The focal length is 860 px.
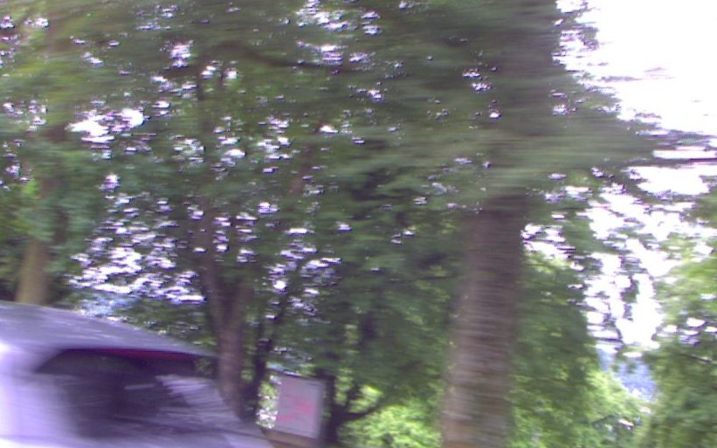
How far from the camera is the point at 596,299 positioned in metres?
20.8

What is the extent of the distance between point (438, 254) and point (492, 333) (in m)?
9.38

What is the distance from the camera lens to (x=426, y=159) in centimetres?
700

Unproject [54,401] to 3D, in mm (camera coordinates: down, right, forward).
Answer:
(582, -1044, 2859)

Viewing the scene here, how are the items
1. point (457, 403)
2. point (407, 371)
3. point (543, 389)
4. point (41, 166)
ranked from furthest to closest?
point (407, 371) → point (543, 389) → point (41, 166) → point (457, 403)

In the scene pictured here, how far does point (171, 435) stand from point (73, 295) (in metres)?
18.6

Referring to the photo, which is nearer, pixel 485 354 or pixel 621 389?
pixel 485 354

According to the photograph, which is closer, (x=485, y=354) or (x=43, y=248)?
(x=485, y=354)

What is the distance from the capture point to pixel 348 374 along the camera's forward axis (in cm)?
1906

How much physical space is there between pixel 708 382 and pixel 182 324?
65.6ft

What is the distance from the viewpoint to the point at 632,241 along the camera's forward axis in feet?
65.6

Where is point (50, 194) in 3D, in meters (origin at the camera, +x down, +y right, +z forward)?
(-0.42, -4.72, 13.14)

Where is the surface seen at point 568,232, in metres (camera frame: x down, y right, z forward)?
(0.26, 5.02, 21.04)

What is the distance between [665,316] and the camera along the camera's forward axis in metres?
29.2

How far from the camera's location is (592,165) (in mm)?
5921

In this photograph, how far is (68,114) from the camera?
7.83m

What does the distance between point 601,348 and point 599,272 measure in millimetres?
1618

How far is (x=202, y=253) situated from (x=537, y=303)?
7.78 meters

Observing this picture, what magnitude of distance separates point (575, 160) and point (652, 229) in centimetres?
1696

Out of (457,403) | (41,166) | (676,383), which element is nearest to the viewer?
(457,403)

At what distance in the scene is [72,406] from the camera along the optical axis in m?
2.87

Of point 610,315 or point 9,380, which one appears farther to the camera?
point 610,315

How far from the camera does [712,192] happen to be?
8.36m
